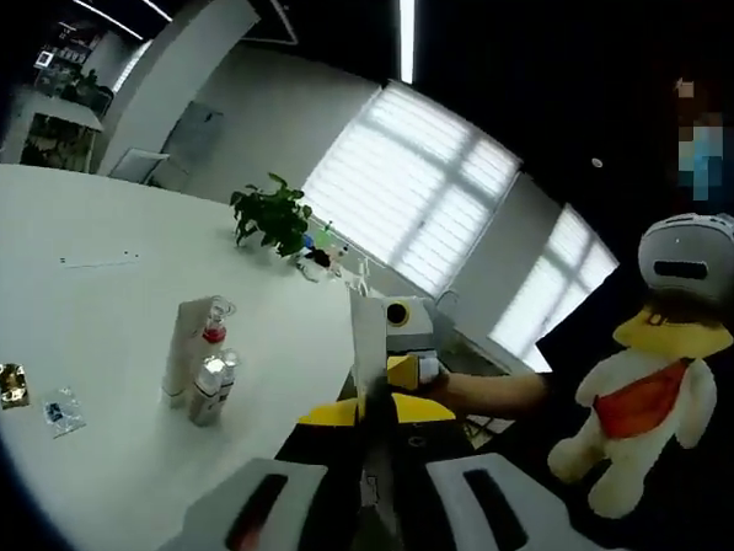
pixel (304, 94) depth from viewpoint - 2.4 metres
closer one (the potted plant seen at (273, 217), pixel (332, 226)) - the potted plant seen at (273, 217)
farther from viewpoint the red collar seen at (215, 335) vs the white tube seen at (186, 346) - the red collar
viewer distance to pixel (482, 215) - 2.5 metres
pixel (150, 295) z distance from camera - 0.4 metres
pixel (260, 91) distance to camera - 2.4 metres
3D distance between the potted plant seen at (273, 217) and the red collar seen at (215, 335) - 0.8 metres
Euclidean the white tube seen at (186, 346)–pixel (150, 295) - 0.3 metres
